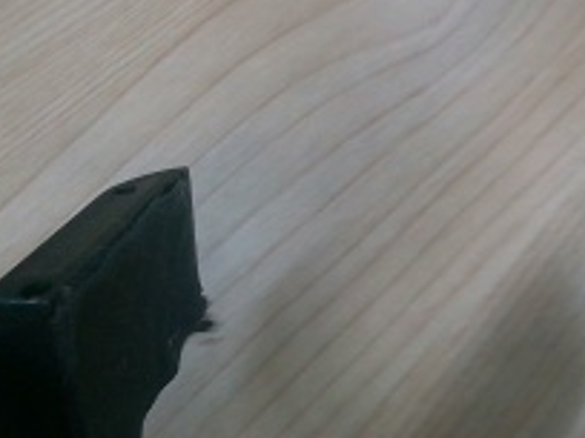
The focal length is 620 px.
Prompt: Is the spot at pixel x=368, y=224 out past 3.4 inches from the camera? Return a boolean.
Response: true

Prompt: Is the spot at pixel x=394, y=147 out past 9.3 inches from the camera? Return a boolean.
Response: false

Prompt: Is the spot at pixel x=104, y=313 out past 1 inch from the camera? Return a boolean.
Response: true

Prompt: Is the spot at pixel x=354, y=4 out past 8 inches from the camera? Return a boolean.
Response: false

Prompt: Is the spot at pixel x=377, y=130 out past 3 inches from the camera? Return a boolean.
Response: true

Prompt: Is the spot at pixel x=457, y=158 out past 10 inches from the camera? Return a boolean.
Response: false

